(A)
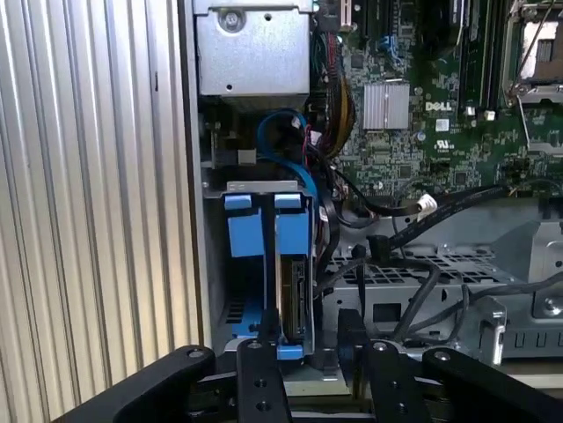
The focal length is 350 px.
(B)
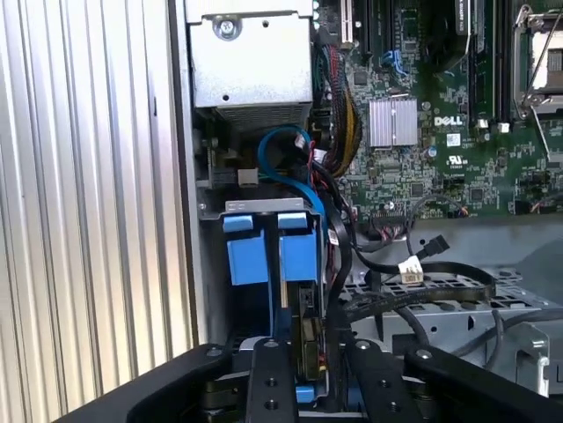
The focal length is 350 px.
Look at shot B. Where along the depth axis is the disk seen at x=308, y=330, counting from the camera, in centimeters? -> 20.4 cm
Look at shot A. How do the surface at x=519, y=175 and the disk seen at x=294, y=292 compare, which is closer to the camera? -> the disk seen at x=294, y=292
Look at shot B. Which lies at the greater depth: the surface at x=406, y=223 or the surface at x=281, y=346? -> the surface at x=406, y=223
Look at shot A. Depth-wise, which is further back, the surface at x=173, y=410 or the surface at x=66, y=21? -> the surface at x=66, y=21
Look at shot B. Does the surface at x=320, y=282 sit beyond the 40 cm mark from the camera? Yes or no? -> no
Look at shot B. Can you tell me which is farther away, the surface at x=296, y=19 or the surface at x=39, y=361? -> the surface at x=39, y=361
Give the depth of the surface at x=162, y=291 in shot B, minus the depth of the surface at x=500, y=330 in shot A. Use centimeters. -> 12.6 cm
